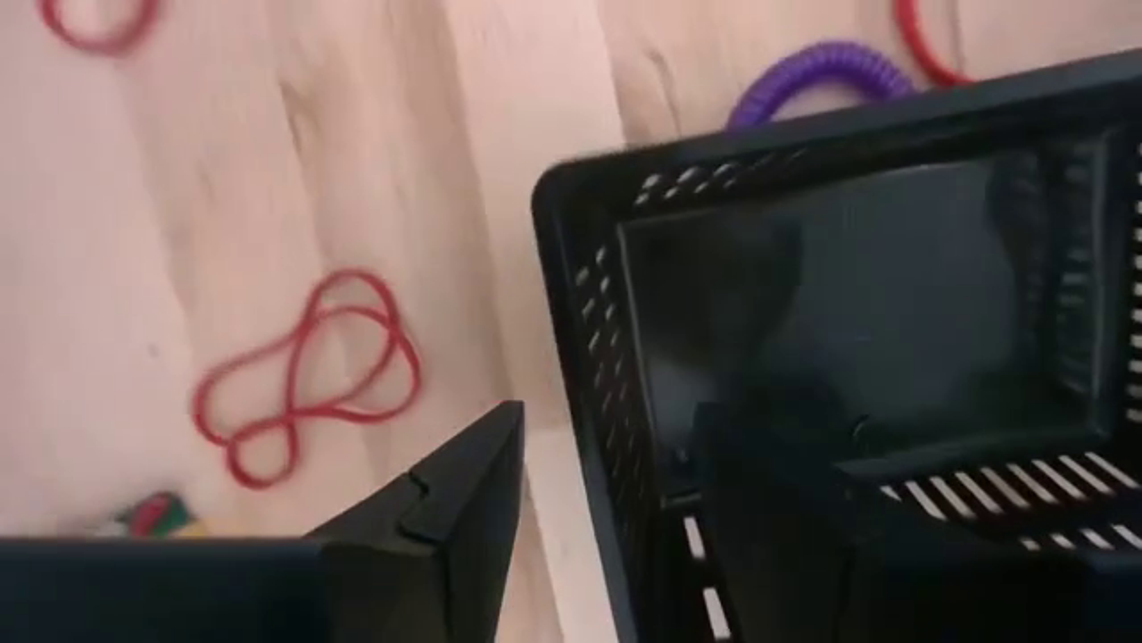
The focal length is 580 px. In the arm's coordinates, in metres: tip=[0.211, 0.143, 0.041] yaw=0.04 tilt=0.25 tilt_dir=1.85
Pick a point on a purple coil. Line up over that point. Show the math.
Purple coil: pixel (834, 61)
Going straight down, the gripper lands at: (621, 419)
Offset right in the image ≈ 0.057 m
Offset up in the image ≈ 0.083 m
Image right, in the arm's axes = (cos(yaw), sin(yaw)) = (cos(0.04), sin(0.04)) = (0.999, 0.040)
Image up, in the arm's axes = (-sin(yaw), cos(yaw)) = (-0.040, 0.999)
Move = offset right · image right + offset up · image up = 0.057 · (0.999, 0.040) + 0.083 · (-0.040, 0.999) = (0.054, 0.085) m
New position = tip + move = (0.211, 0.143) + (0.054, 0.085) = (0.265, 0.228) m
Length of the move = √(0.054² + 0.085²) = 0.101 m
Lined up to begin with (within 0.02 m)? 0.101 ≥ 0.02, so no
